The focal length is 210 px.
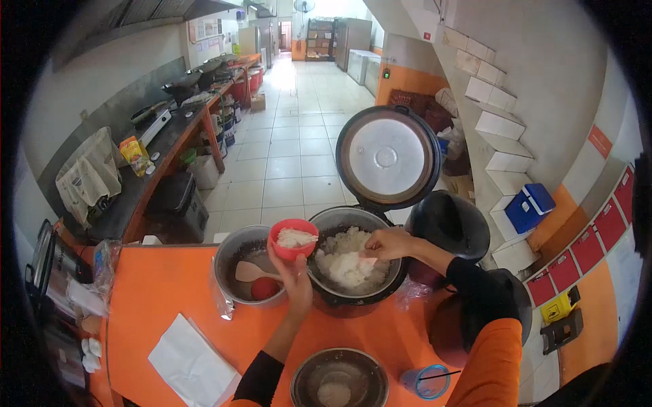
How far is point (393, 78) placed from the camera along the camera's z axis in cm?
297.3

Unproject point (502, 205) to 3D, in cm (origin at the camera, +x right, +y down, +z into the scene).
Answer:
(161.1, 0.3, 146.0)

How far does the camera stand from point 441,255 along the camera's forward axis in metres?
0.34

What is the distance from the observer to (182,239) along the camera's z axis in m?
1.46

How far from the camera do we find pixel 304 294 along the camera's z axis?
0.35 metres

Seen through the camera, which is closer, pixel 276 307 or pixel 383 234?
pixel 383 234

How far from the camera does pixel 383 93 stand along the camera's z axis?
3312 millimetres

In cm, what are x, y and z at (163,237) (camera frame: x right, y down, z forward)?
(-150.3, 29.6, 141.2)

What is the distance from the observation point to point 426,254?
35.8 cm

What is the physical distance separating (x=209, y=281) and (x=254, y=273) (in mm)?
149

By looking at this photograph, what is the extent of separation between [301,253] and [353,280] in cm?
13.2

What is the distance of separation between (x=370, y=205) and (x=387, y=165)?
0.11 metres

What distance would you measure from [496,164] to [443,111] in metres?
1.74

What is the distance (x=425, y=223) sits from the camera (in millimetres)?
512

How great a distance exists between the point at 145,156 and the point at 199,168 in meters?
0.94

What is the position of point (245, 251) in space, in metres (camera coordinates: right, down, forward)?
(-0.291, 0.158, 0.657)

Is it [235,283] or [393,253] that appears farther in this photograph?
[235,283]

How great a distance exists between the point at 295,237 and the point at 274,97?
14.410 ft

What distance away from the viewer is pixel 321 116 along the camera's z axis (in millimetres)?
3313

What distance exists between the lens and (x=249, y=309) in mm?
506
